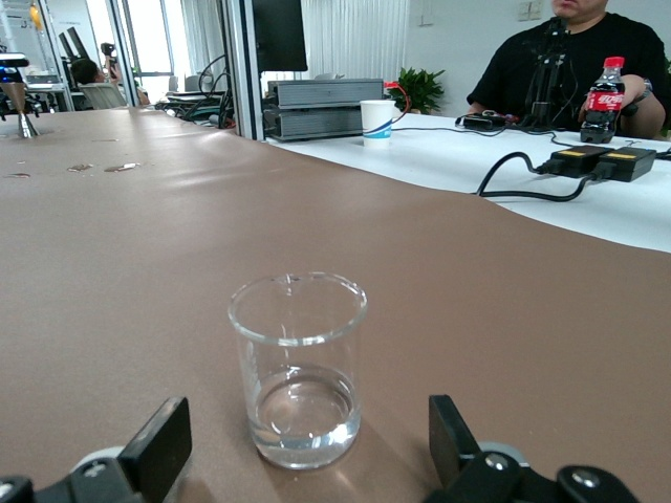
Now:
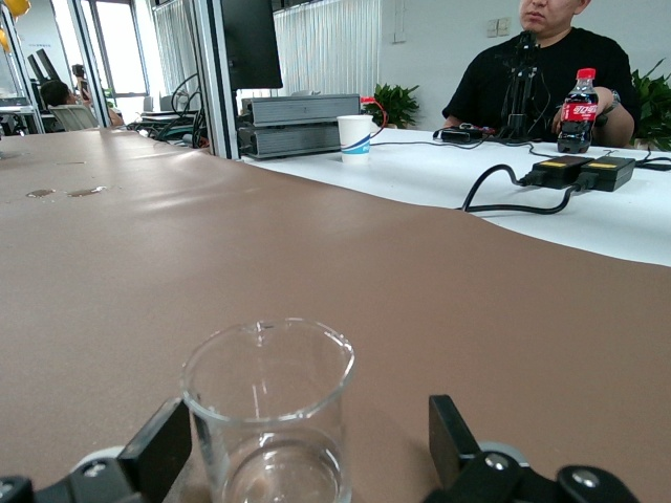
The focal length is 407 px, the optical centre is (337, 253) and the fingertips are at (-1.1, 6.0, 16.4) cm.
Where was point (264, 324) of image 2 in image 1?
[293, 277]
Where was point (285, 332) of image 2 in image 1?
[310, 284]
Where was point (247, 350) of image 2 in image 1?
[279, 297]
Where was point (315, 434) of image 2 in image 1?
[331, 372]
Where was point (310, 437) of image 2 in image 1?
[328, 374]
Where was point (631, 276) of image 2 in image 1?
[636, 262]
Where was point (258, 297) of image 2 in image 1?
[281, 266]
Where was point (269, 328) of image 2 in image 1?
[297, 280]
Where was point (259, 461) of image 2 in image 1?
[285, 391]
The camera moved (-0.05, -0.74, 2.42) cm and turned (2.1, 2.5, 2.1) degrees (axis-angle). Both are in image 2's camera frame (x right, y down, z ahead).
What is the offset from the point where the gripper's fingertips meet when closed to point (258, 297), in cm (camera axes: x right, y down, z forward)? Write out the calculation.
Match in image 1: (281, 266)
Lens distortion: small
Corrected for the turn = (281, 266) rotated by (-2.1, -2.5, -2.1) degrees = (263, 283)
Disparity in y = 283 − 297 = -14 px
Pixels from centre = 283 − 253 = 30 px
Depth = (focal length × move down − pixels from centre × move ahead) / disparity = (407 × (-0.74) − 30 × 2.42) / (-14) = (-301.18 − 72.6) / (-14) = -373.78 / (-14) = 26.7 cm
Right of the camera = (x − centre x) × depth / focal length = (258 − 337) × 26.7 / 407 = -5.2 cm
Down from the camera = (y − centre y) × depth / focal length = (297 − 253) × 26.7 / 407 = 2.9 cm
Offset = (right, down, depth) − fingertips = (-5.2, 2.9, 26.7) − (-1.1, 6.0, 16.4) = (-4.1, -3.1, 10.3) cm
Between the fingers? no
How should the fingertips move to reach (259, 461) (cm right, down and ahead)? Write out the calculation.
Match in image 1: (285, 391)
Lens distortion: small
Corrected for the turn = (285, 391) rotated by (-2.1, -2.5, -2.1) degrees = (272, 411)
Disparity in y = 411 − 461 = -50 px
Pixels from centre = 411 − 253 = 158 px
Depth = (focal length × move down − pixels from centre × move ahead) / disparity = (407 × (-0.74) − 158 × 2.42) / (-50) = (-301.18 − 382.36) / (-50) = -683.54 / (-50) = 13.7 cm
Right of the camera = (x − centre x) × depth / focal length = (259 − 337) × 13.7 / 407 = -2.6 cm
Down from the camera = (y − centre y) × depth / focal length = (461 − 253) × 13.7 / 407 = 7.0 cm
Offset = (right, down, depth) − fingertips = (-2.6, 7.0, 13.7) − (-1.1, 6.0, 16.4) = (-1.5, 1.0, -2.7) cm
Between the fingers? maybe
